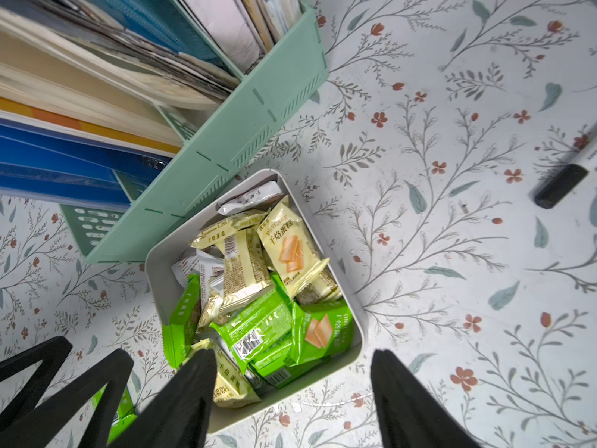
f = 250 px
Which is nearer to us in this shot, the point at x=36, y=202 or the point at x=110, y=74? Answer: point at x=110, y=74
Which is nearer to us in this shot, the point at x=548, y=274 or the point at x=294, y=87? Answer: point at x=548, y=274
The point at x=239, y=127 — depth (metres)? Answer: 0.27
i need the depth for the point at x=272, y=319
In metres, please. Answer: 0.24
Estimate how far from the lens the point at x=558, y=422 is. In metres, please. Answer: 0.21
